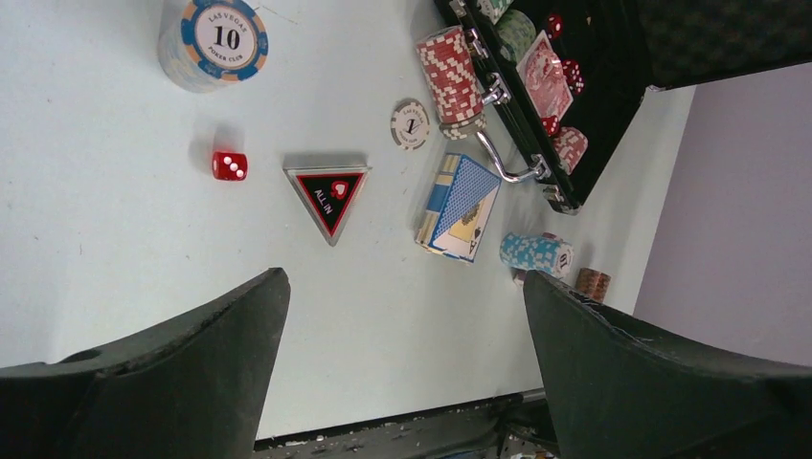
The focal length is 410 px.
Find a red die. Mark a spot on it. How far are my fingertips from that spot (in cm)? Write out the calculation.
Where the fingertips would meet: pixel (402, 279), depth ≈ 14.9 cm
Red die: pixel (229, 163), depth ≈ 25.3 cm
Ahead = object depth − fingertip depth = 25.3 − 14.9 = 10.4 cm
Right of the fingertips ≈ -10.9 cm
Down from the fingertips ≈ -5.9 cm
Distance = √(ahead² + right² + down²) = √(10.4² + (-10.9)² + (-5.9)²) = 16.2 cm
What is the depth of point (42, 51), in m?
0.204
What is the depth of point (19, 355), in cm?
22.2
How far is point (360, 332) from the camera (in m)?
0.364
